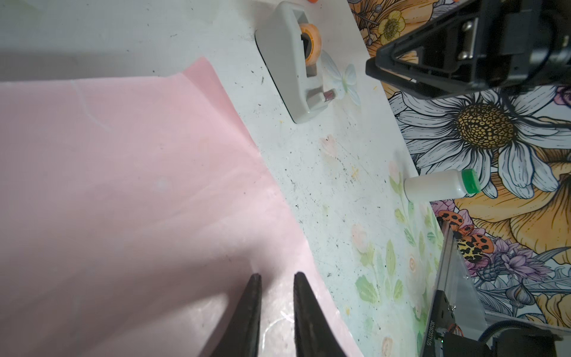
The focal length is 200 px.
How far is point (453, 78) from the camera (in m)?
0.176
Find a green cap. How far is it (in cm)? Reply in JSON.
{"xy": [470, 181], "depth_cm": 33.6}
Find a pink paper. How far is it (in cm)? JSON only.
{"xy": [124, 185], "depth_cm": 7.2}
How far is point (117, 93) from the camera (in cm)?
8.1
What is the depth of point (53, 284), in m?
0.058
